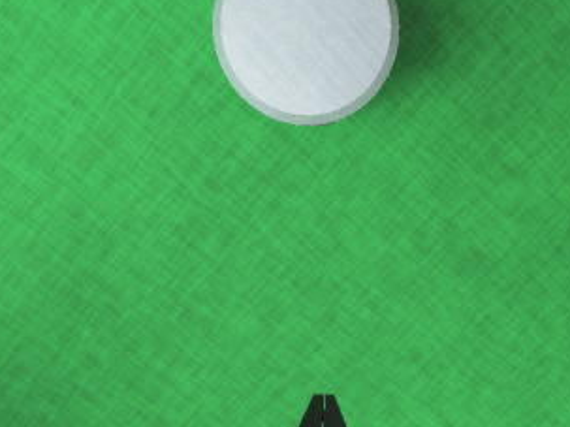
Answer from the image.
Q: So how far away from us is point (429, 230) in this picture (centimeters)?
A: Around 29.5 centimeters.
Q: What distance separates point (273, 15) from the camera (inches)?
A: Point (273, 15) sits about 6.9 inches away.
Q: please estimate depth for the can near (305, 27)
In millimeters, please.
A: The can near (305, 27) sits about 175 millimeters away.
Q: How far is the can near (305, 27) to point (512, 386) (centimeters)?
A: I'd say 29.1 centimeters.
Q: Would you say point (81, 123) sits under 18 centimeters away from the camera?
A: no
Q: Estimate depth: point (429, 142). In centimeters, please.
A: The depth is 28.4 centimeters.
